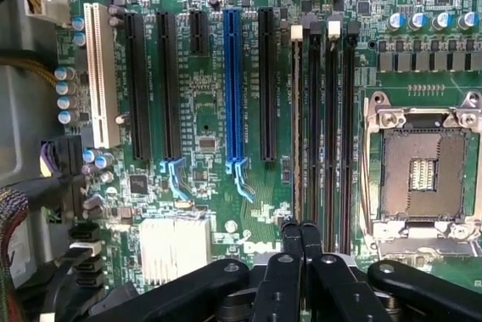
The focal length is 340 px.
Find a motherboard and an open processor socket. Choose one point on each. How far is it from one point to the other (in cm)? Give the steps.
Motherboard: at (212, 106), depth ≈ 21.0 cm
Open processor socket: at (421, 170), depth ≈ 20.5 cm
Gap in the image plane ≈ 13.5 cm
Depth gap = 21.0 − 20.5 = 0.5 cm
Straight-line distance = √(gap in the image plane² + depth gap²) = √(13.5² + 0.5²) = 13.5 cm
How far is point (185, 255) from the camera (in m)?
0.216
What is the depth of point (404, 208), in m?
0.208
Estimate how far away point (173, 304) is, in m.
0.084
